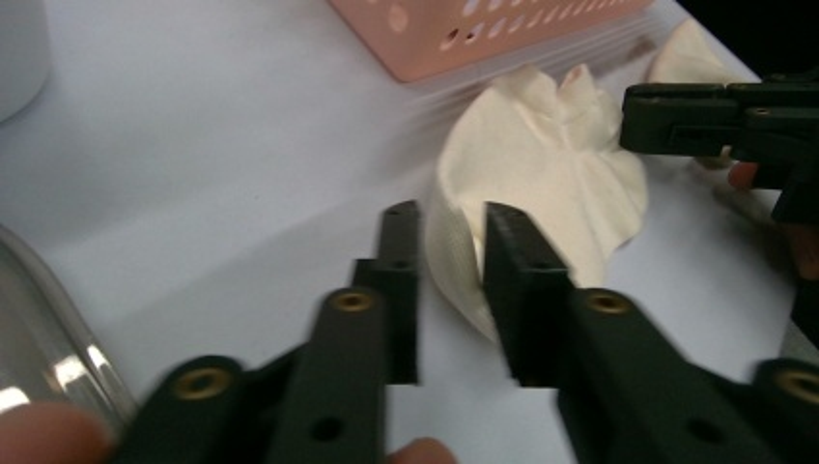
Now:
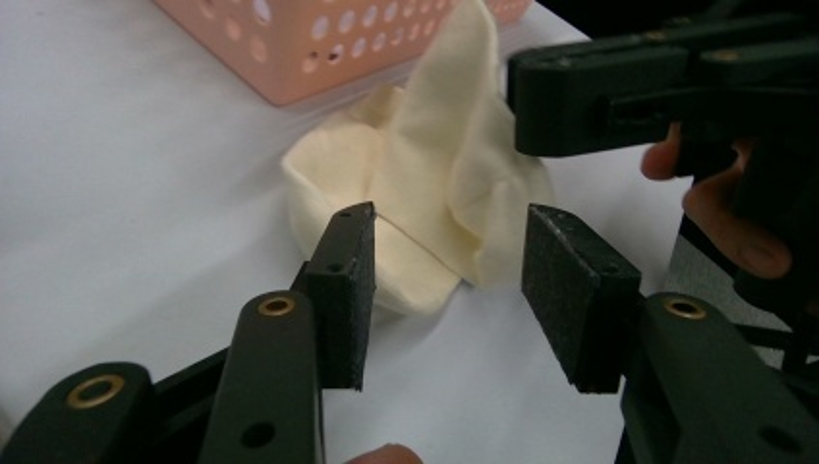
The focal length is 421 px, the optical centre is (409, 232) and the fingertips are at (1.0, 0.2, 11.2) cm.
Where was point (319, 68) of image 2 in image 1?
[454, 46]
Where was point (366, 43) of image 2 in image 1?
[505, 23]
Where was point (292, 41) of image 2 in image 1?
[441, 15]
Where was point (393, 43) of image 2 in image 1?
[528, 25]
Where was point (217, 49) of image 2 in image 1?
[347, 10]
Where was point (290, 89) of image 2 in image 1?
[419, 67]
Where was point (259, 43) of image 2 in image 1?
[401, 12]
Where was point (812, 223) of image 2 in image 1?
out of view
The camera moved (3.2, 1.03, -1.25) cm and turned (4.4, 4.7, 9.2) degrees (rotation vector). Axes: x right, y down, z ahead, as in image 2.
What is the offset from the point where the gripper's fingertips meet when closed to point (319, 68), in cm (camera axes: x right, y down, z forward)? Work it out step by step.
Match in image 1: (454, 46)
Lens distortion: small
With the camera's turn undone = (454, 46) rotated by (-4.4, -4.7, -9.2) degrees = (392, 82)
Disparity in x = 392 - 319 = 73 px
Pixels from centre = 392 - 409 = -17 px
Depth = (focal length * move right - pixels from centre * move ahead) / disparity = (421 * 3.2 - (-17) * (-1.25)) / 73 = (1347.2 - 21.25) / 73 = 1325.95 / 73 = 18.2 cm
Right of the camera = (x - centre x) * depth / focal length = (319 - 409) * 18.2 / 421 = -3.9 cm
Down from the camera = (y - centre y) * depth / focal length = (68 - 232) * 18.2 / 421 = -7.1 cm
Offset = (right, down, depth) - fingertips = (-3.9, -7.1, 18.2) - (1.0, 0.2, 11.2) = (-4.9, -7.3, 7.0) cm
Between the fingers? no
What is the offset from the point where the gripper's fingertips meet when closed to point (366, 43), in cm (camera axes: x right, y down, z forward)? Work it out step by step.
Match in image 1: (505, 23)
Lens distortion: small
With the camera's turn undone = (505, 23) rotated by (-4.4, -4.7, -9.2) degrees = (436, 55)
Disparity in x = 436 - 366 = 70 px
Pixels from centre = 436 - 409 = 27 px
Depth = (focal length * move right - pixels from centre * move ahead) / disparity = (421 * 3.2 - 27 * (-1.25)) / 70 = (1347.2 - (-33.75)) / 70 = 1380.95 / 70 = 19.7 cm
Right of the camera = (x - centre x) * depth / focal length = (366 - 409) * 19.7 / 421 = -2.0 cm
Down from the camera = (y - centre y) * depth / focal length = (43 - 232) * 19.7 / 421 = -8.8 cm
Offset = (right, down, depth) - fingertips = (-2.0, -8.8, 19.7) - (1.0, 0.2, 11.2) = (-3.0, -9.0, 8.5) cm
Between the fingers? no
